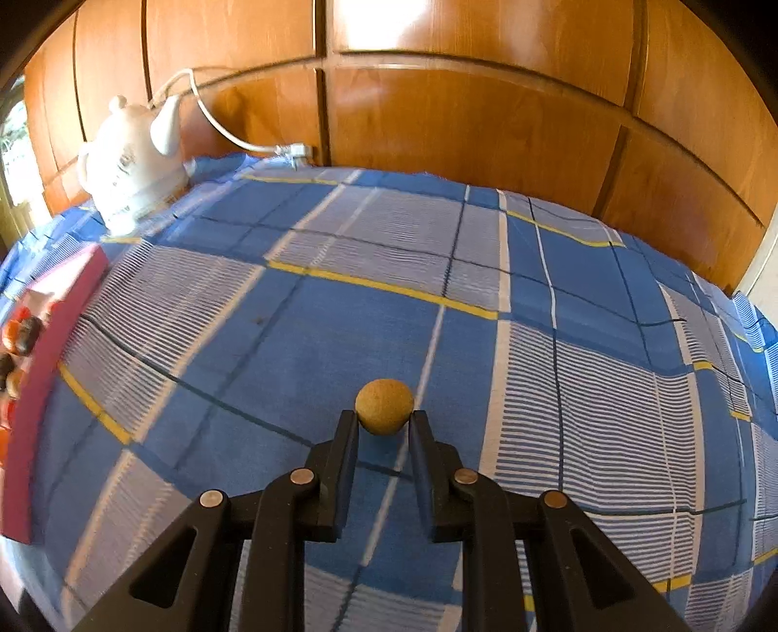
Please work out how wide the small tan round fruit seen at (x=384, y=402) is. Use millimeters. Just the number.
23

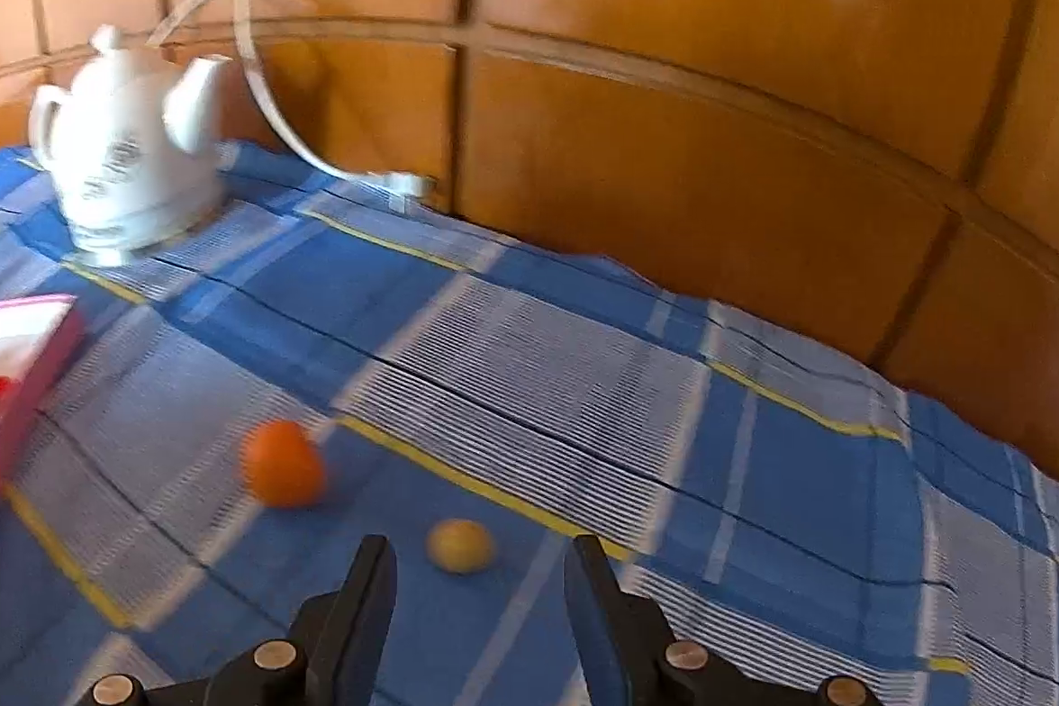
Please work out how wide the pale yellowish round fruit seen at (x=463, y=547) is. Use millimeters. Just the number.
29

